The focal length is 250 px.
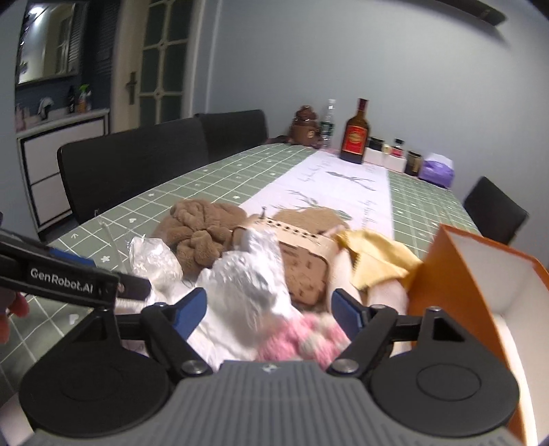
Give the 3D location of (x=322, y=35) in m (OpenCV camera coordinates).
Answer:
(0.227, -0.860, 0.880)

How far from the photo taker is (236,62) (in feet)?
3.544

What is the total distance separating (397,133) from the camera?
0.961m

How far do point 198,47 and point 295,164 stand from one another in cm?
96.6

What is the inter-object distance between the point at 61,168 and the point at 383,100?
1.124m

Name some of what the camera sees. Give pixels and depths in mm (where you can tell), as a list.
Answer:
- yellow cloth [377,257]: 305 mm
- orange box [480,291]: 154 mm
- brown fluffy cloth [199,233]: 298 mm
- purple tissue pack [437,169]: 877 mm
- small tied clear bag [154,257]
- white crinkled bag [247,284]: 213 mm

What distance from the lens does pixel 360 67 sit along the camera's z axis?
2.928 ft

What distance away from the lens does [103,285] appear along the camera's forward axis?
114mm

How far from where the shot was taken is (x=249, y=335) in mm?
212

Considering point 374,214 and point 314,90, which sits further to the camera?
point 314,90

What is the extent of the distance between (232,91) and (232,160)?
66.1 centimetres

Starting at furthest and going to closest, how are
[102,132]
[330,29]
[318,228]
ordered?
1. [102,132]
2. [330,29]
3. [318,228]

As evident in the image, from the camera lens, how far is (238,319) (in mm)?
222

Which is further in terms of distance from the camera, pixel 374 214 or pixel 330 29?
pixel 330 29

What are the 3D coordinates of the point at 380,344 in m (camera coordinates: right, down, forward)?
(0.033, 0.035, 0.068)

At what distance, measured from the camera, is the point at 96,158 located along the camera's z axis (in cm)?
39.3

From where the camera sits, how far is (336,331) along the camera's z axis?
7.14 inches

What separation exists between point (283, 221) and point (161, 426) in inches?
14.27
